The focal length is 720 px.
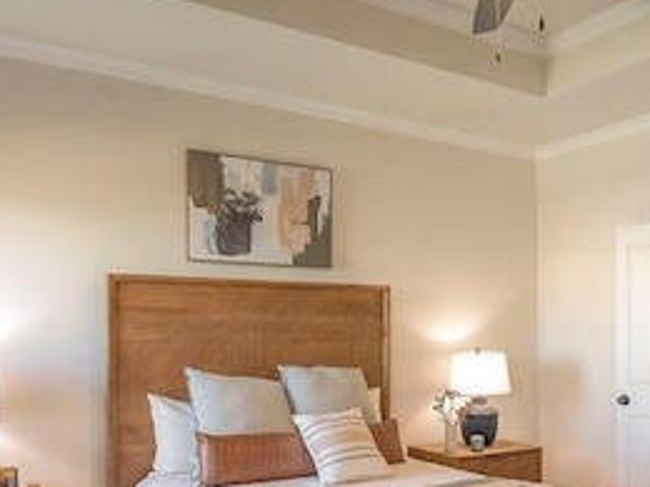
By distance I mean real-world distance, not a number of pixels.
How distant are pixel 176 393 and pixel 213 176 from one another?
119cm

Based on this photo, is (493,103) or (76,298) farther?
(493,103)

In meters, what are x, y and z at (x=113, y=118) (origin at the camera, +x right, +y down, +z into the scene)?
(-1.06, -0.62, 3.85)

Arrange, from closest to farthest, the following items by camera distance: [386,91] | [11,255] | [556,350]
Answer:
[11,255]
[386,91]
[556,350]

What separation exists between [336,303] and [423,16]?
5.46 ft

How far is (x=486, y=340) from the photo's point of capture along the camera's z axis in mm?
4995

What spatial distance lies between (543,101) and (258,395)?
2.42m

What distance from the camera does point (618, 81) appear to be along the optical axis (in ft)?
13.1

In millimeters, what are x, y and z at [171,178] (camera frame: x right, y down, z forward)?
(-804, -326, 3950)

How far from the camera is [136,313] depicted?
12.2 ft

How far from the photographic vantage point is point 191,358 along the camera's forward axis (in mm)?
3810

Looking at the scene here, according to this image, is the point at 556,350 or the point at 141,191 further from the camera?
the point at 556,350

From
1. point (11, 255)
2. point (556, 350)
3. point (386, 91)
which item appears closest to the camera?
point (11, 255)

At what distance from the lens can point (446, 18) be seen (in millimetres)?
3927

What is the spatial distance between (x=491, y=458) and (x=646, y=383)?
116 cm

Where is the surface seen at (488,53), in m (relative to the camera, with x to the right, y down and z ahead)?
(0.92, -1.03, 4.08)

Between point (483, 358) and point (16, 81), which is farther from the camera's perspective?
point (483, 358)

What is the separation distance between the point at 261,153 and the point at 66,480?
2.03 meters

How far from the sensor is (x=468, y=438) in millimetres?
4315

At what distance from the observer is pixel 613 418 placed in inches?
182

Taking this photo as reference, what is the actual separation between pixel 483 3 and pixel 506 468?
268cm

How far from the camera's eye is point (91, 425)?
11.7 ft

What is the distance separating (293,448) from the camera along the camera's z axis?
3337 millimetres
